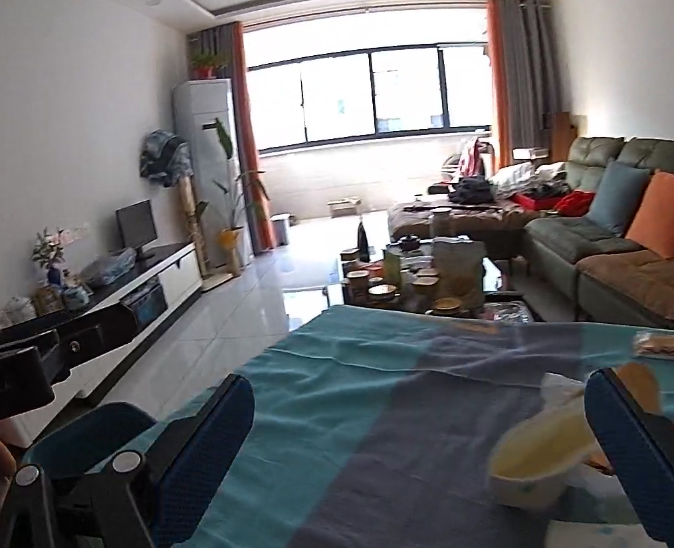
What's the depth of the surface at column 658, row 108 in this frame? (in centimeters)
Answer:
It's about 182.2 cm away.
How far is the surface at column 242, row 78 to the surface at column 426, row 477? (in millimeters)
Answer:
Best guess: 4023 mm.
